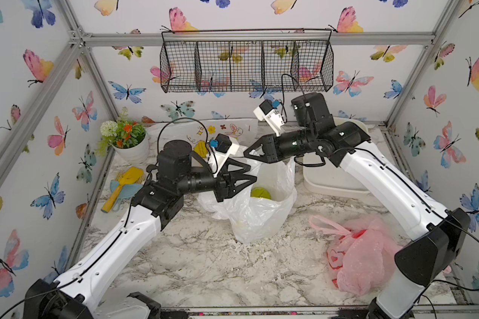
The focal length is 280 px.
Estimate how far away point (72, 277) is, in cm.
42.2
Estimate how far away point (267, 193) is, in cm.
95.9
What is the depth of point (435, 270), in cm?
45.6
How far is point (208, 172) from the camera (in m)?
0.63
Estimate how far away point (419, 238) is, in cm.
45.4
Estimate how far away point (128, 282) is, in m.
0.83
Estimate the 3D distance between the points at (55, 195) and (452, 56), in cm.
133.3
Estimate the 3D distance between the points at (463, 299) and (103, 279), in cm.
98.5
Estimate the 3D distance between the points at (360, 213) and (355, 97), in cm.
47.7
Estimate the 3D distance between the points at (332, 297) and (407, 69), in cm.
83.7
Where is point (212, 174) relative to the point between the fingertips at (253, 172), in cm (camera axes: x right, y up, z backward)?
-9.4, 0.1, 5.8
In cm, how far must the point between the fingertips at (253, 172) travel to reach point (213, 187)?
11.0
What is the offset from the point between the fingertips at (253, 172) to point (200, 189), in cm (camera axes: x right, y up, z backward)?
-12.0, -3.3, 6.0
